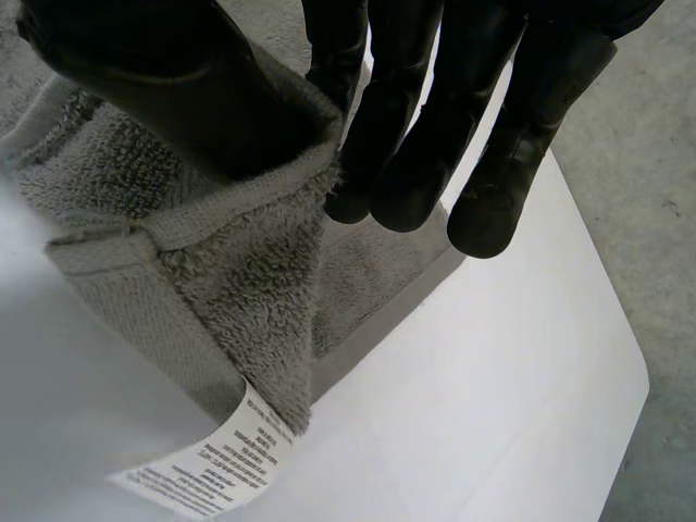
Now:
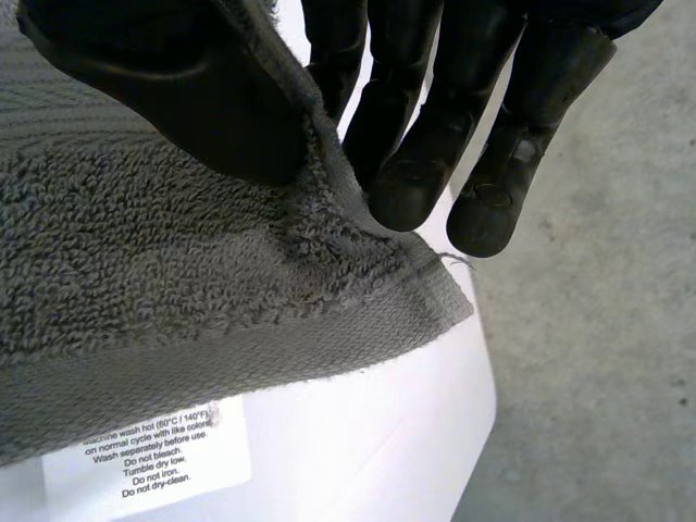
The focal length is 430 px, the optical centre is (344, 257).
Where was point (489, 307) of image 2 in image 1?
[624, 286]
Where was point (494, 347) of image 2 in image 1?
[636, 322]
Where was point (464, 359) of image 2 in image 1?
[608, 333]
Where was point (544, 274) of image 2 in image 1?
[675, 248]
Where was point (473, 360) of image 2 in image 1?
[616, 334]
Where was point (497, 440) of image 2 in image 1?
[656, 410]
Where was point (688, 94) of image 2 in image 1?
out of view
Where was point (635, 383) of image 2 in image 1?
out of view
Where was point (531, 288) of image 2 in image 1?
[664, 263]
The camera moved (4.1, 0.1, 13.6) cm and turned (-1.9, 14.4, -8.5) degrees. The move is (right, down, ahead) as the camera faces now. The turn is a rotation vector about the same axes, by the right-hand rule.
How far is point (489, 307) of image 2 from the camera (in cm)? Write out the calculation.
Same point in image 1: (624, 286)
Lens distortion: small
Without the rotation = (624, 286) rotated by (1.9, -14.4, 8.5) degrees = (484, 298)
Shift in y = 298 − 307 = -9 px, too small to triangulate
Depth ≈ 58.6 cm
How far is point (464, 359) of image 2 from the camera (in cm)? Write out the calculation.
Same point in image 1: (608, 333)
Lens distortion: small
Without the rotation = (608, 333) rotated by (1.9, -14.4, 8.5) degrees = (465, 338)
Shift in y = 338 − 359 = -21 px
Pixels from centre = 338 − 257 = 81 px
Depth = (focal length × move down − pixels from centre × move ahead) ÷ shift = (430 × 0.1 − 81 × 13.6) ÷ (-21) = (43 − 1101.6) ÷ (-21) = -1058.6 ÷ (-21) = 50.4 cm
